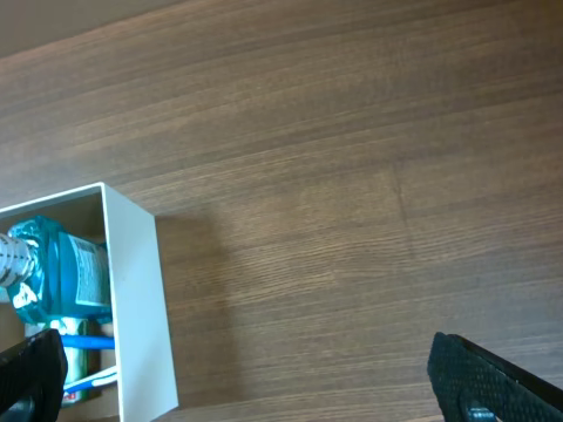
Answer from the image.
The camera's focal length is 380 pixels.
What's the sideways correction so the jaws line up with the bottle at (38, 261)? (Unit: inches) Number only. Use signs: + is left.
+5.9
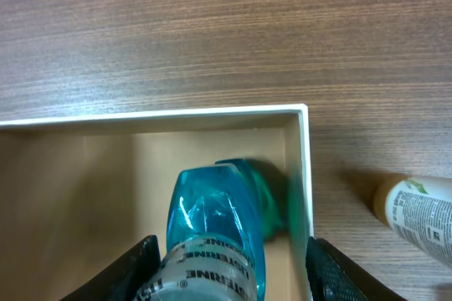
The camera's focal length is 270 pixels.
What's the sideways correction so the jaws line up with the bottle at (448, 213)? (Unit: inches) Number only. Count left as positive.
-4.2
